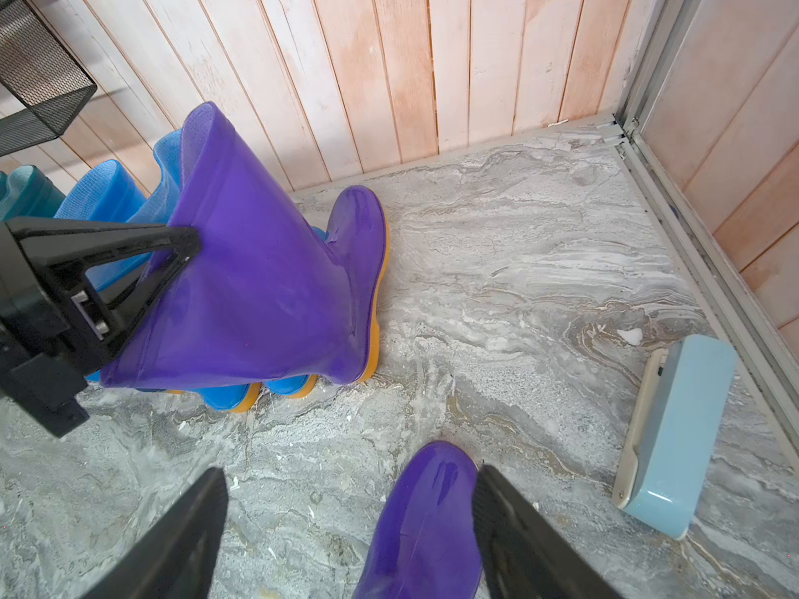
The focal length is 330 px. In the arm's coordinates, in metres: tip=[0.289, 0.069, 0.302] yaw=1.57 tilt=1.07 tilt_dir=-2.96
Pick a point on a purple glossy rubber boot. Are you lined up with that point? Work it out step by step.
Purple glossy rubber boot: pixel (423, 562)
Going straight down, the gripper lands at: (440, 517)
Offset right in the image: about -0.016 m
Offset up in the image: about -0.030 m
Image right, in the arm's axes = (cos(yaw), sin(yaw)) = (cos(1.57), sin(1.57)) = (0.001, 1.000)
Image up, in the arm's axes = (-sin(yaw), cos(yaw)) = (-1.000, 0.001)
Move = offset right * image right + offset up * image up = -0.016 * (0.001, 1.000) + (-0.030) * (-1.000, 0.001) = (0.030, -0.016) m
New position = tip + move = (0.289, 0.069) + (0.030, -0.016) = (0.319, 0.053) m
Length of the move = sqrt(0.030^2 + (-0.016)^2) = 0.034 m
Lined up (within 0.02 m)? 0.034 >= 0.02, so no
